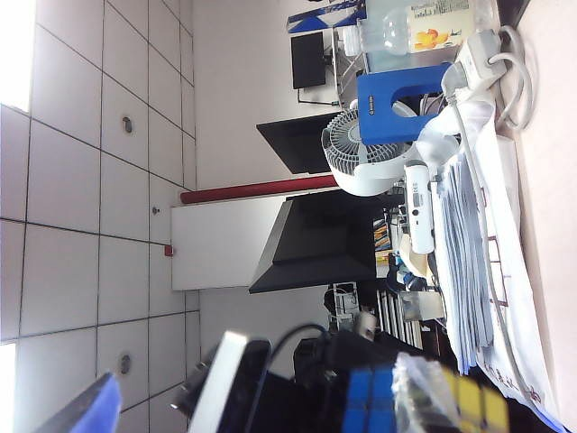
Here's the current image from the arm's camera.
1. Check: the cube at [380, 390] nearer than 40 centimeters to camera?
Yep.
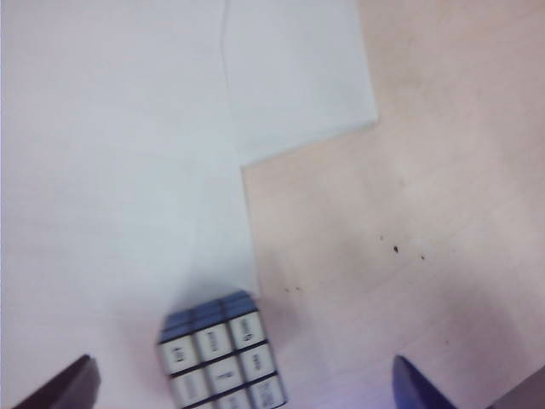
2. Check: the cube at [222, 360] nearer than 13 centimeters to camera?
Nope.
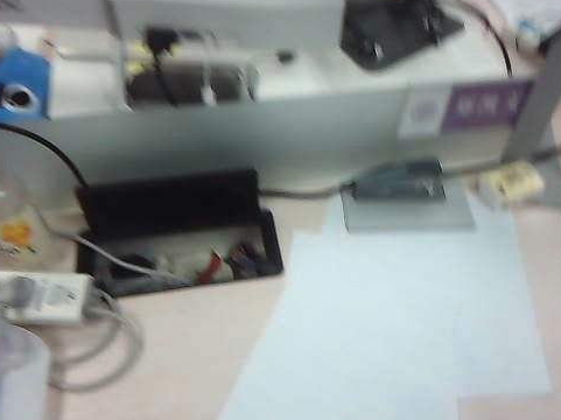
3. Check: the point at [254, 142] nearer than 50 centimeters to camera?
Nope.
